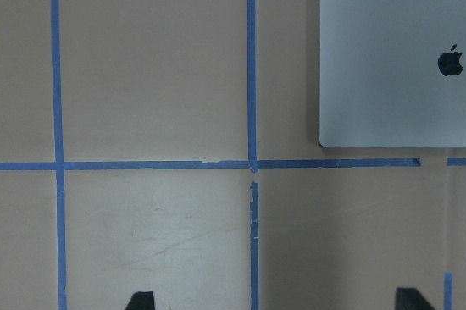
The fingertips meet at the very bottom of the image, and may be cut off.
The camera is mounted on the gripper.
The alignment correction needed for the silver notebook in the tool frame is 7.8 inches to the right and 5.5 inches up.
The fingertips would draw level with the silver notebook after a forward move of 13.1 inches.
